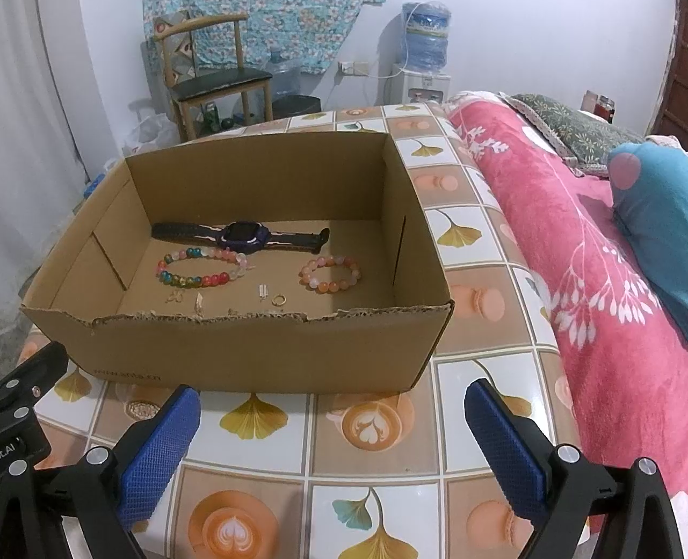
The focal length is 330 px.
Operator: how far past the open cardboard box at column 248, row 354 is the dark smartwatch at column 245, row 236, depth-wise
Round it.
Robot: Around 15 cm deeper.
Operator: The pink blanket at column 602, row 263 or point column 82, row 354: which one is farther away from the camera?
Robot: The pink blanket at column 602, row 263 is further away.
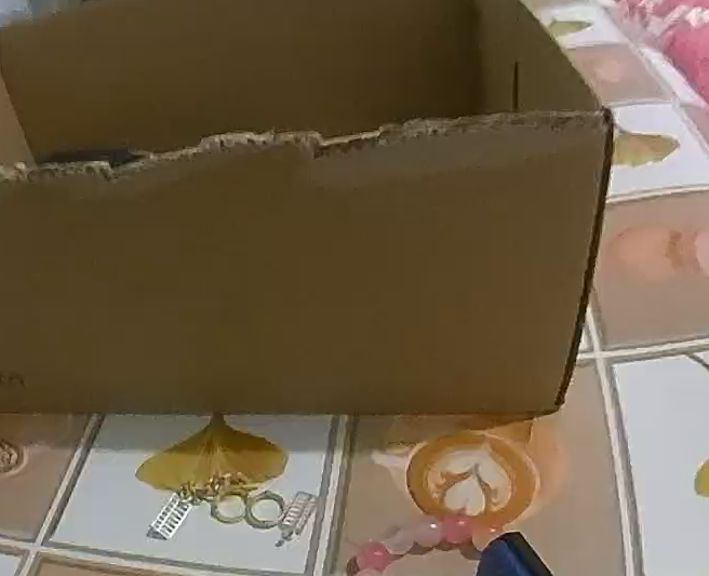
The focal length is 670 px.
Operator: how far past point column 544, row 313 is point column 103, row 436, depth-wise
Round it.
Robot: Around 3 cm deeper.
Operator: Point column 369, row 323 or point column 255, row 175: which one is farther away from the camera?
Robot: Point column 369, row 323 is further away.
